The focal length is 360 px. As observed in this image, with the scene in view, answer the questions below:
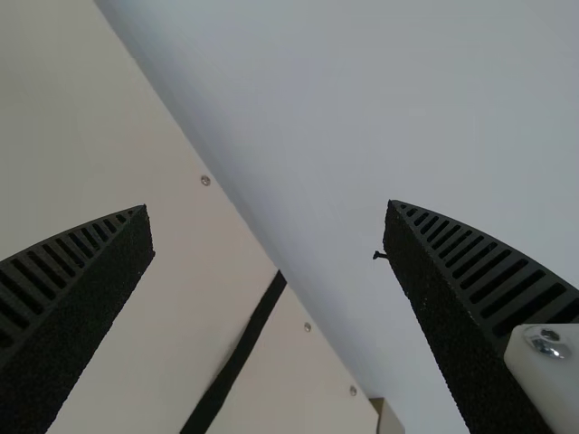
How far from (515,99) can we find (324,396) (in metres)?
0.434

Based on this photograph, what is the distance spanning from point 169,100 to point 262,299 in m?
0.296

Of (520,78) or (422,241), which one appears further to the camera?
(520,78)

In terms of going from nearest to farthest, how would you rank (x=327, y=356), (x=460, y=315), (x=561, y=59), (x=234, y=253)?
(x=460, y=315)
(x=561, y=59)
(x=234, y=253)
(x=327, y=356)

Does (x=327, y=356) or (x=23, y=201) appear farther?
(x=327, y=356)

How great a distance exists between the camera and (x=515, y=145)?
0.382m

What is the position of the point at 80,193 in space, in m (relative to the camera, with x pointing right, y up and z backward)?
(-0.191, 0.021, -0.320)

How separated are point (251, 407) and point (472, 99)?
0.407 metres

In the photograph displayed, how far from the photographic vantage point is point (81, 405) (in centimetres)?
26.4

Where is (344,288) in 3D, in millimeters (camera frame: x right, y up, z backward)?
(83, -112, -549)

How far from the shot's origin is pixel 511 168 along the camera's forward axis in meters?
0.394

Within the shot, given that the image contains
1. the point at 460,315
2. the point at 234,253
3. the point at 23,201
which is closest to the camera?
the point at 460,315

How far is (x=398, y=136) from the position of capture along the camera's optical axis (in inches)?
16.46

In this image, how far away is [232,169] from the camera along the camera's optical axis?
50.6 cm

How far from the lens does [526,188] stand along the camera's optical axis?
399 millimetres

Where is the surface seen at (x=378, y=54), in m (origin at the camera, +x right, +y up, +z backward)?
(0.095, 0.175, -0.382)

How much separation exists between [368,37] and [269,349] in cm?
37.6

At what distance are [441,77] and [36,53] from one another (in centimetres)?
40.2

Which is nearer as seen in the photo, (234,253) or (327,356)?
(234,253)

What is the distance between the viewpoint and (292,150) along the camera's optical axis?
469 mm

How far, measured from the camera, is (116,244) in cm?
9.7

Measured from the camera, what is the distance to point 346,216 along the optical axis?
49.1 centimetres

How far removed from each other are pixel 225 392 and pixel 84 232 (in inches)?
12.67
